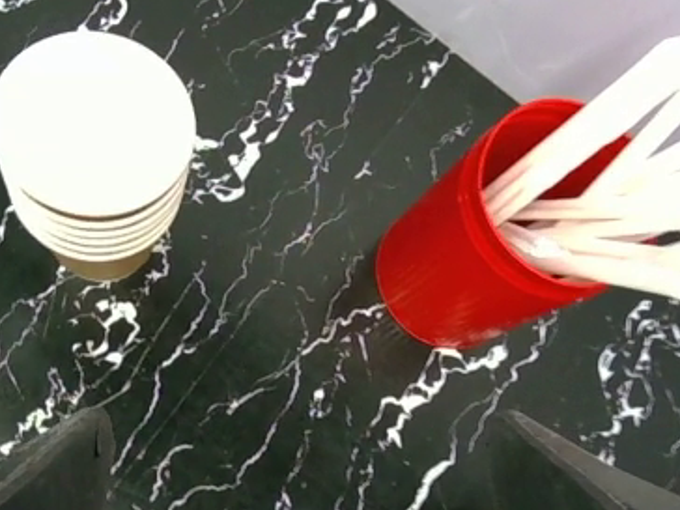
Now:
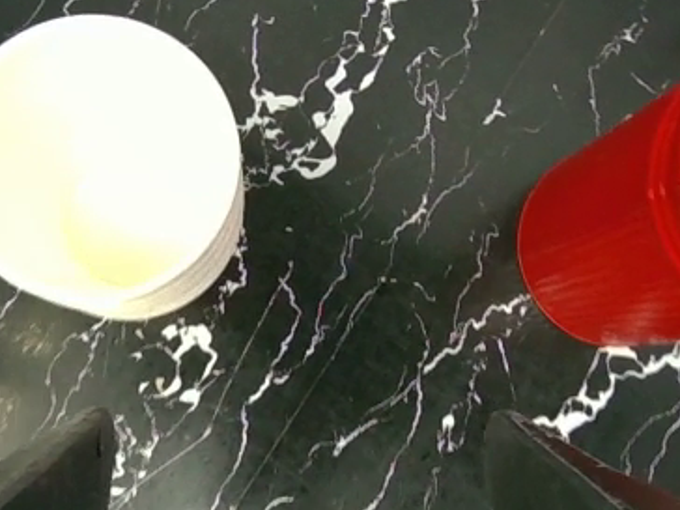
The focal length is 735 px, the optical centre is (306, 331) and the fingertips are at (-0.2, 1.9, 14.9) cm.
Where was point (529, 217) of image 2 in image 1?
[385, 245]
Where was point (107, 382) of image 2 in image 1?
[46, 340]
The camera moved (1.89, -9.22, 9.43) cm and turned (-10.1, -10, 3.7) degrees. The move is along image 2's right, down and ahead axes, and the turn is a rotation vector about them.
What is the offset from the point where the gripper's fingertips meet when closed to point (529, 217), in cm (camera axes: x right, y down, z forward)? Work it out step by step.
Same point in image 1: (385, 245)
Lens distortion: small
Without the rotation = (385, 245) rotated by (10.1, 10, -3.7) degrees = (514, 94)
Shift in y = 94 - 217 = -123 px
Pixels from centre = 94 - 331 = -237 px
Depth = (focal length * move down - pixels from centre * move ahead) / shift = (735 * (-9.22) - (-237) * 9.43) / (-123) = (-6776.7 - (-2234.91)) / (-123) = -4541.79 / (-123) = 36.9 cm
Right of the camera = (x - centre x) * depth / focal length = (529 - 306) * 36.9 / 735 = 11.2 cm
Down from the camera = (y - centre y) * depth / focal length = (217 - 331) * 36.9 / 735 = -5.7 cm
From the fingertips = (right, down, depth) - fingertips = (11.2, -5.7, 36.9) - (-0.2, 1.9, 14.9) = (11.4, -7.6, 22.0) cm
Is that point where the fingertips would close? no
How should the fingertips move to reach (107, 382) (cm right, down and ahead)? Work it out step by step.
Same point in image 1: (46, 340)
Lens distortion: small
Without the rotation = (46, 340) rotated by (10.1, 10, -3.7) degrees = (178, 224)
Shift in y = 224 - 382 = -158 px
Pixels from centre = 224 - 331 = -107 px
Depth = (focal length * move down - pixels from centre * move ahead) / shift = (735 * (-9.22) - (-107) * 9.43) / (-158) = (-6776.7 - (-1009.01)) / (-158) = -5767.69 / (-158) = 36.5 cm
Right of the camera = (x - centre x) * depth / focal length = (107 - 306) * 36.5 / 735 = -9.9 cm
Down from the camera = (y - centre y) * depth / focal length = (382 - 331) * 36.5 / 735 = 2.5 cm
From the fingertips = (right, down, depth) - fingertips = (-9.9, 2.5, 36.5) - (-0.2, 1.9, 14.9) = (-9.7, 0.6, 21.6) cm
Is that point where the fingertips would close? no
